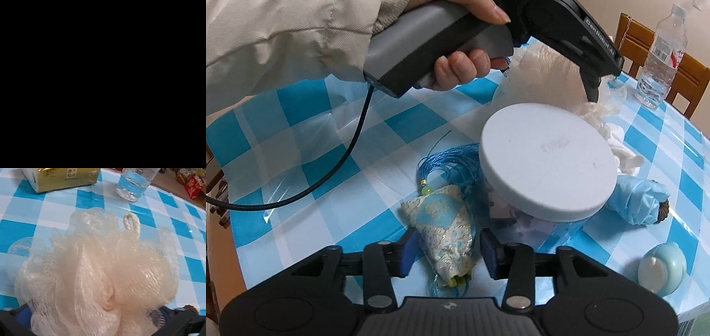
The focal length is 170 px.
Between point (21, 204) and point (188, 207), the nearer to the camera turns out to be point (21, 204).
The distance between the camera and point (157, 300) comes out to 11.6 centimeters.
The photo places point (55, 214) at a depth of 26.3 centimeters.
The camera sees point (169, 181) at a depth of 285.4 centimeters.
